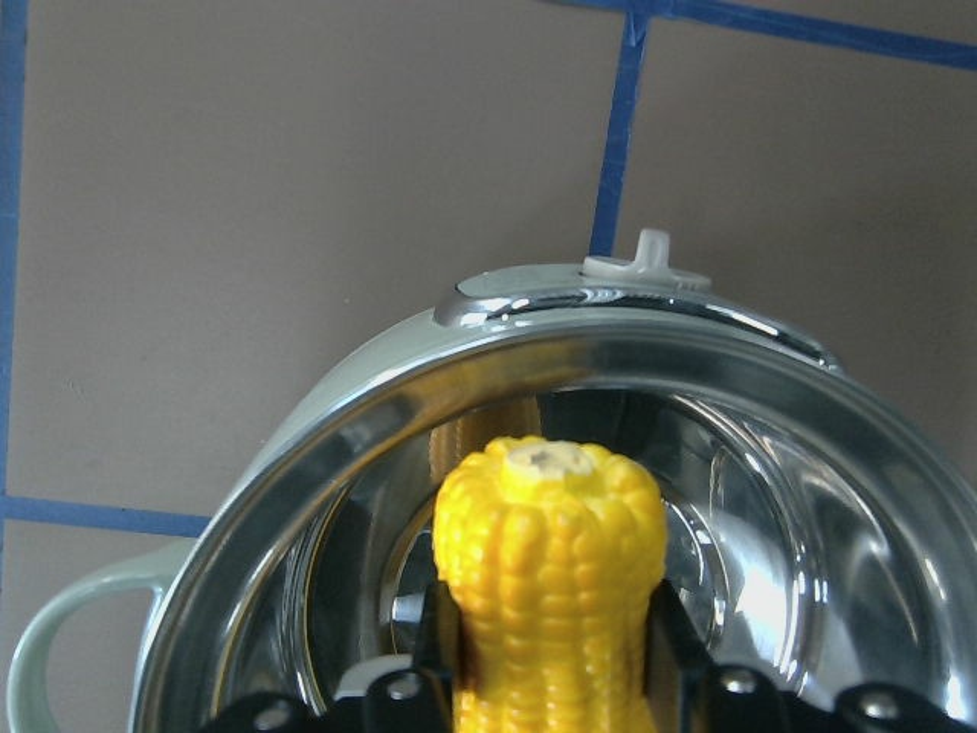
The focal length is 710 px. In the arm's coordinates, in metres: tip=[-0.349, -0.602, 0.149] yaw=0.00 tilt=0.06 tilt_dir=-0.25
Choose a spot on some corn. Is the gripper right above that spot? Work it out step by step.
Corn: at (547, 527)
Spot straight below the gripper: (547, 622)
Offset right in the picture ≈ -0.002 m
Offset up in the picture ≈ 0.028 m
Picture right, in the arm's axes = (cos(yaw), sin(yaw)) = (cos(0.00), sin(0.00)) = (1.000, 0.000)
Picture up, in the arm's axes = (-sin(yaw), cos(yaw)) = (0.000, 1.000)
Move = offset right × picture right + offset up × picture up = -0.002 × (1.000, 0.000) + 0.028 × (0.000, 1.000) = (-0.002, 0.028) m
New position = tip + move = (-0.349, -0.602) + (-0.002, 0.028) = (-0.351, -0.574) m
Length of the move = √((-0.002)² + 0.028²) = 0.028 m
Lined up (within 0.02 m)? 0.028 ≥ 0.02, so no
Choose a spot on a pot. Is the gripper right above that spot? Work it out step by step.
Pot: at (822, 542)
Spot straight below the gripper: (547, 622)
Offset right in the picture ≈ 0.103 m
Offset up in the picture ≈ -0.011 m (as if seen from straight overhead; perspective puts the point's pixel above the landing spot)
Picture right, in the arm's axes = (cos(yaw), sin(yaw)) = (cos(0.00), sin(0.00)) = (1.000, 0.000)
Picture up, in the arm's axes = (-sin(yaw), cos(yaw)) = (0.000, 1.000)
Move = offset right × picture right + offset up × picture up = 0.103 × (1.000, 0.000) + (-0.011) × (0.000, 1.000) = (0.103, -0.011) m
New position = tip + move = (-0.349, -0.602) + (0.103, -0.011) = (-0.246, -0.613) m
Length of the move = √(0.103² + (-0.011)²) = 0.104 m
Lined up (within 0.02 m)? 0.104 ≥ 0.02, so no
